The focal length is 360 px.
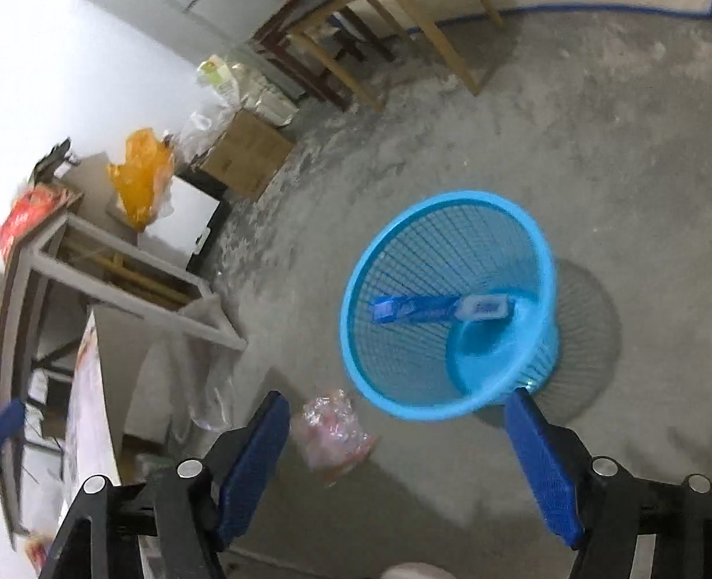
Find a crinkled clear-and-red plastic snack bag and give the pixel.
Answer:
(334,436)

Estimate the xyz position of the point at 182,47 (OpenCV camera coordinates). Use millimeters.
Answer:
(-971, -1284, 1415)

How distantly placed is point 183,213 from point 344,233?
988 millimetres

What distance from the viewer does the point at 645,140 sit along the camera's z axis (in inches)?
17.08

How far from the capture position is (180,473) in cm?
7.4

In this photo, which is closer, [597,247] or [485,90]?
[597,247]

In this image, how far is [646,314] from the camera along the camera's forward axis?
0.371 meters

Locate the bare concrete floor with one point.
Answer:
[678,215]

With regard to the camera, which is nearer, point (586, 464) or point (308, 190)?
point (586, 464)

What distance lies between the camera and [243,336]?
105.4 cm

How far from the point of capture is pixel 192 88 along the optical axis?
168.4 cm

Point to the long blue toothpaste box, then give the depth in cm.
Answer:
(436, 308), 47.1 cm

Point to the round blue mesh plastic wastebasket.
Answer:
[534, 250]

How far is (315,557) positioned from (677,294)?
2.664 feet

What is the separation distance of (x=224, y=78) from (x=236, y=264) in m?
0.881

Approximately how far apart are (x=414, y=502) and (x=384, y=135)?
904 millimetres

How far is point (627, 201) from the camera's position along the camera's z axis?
43.7 cm

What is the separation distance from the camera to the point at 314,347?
31.87 inches

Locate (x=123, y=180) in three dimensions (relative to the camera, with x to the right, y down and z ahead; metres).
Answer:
(-1.172, -0.548, 1.444)

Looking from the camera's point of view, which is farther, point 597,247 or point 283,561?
point 283,561

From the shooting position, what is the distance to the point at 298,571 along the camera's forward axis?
1.961 ft
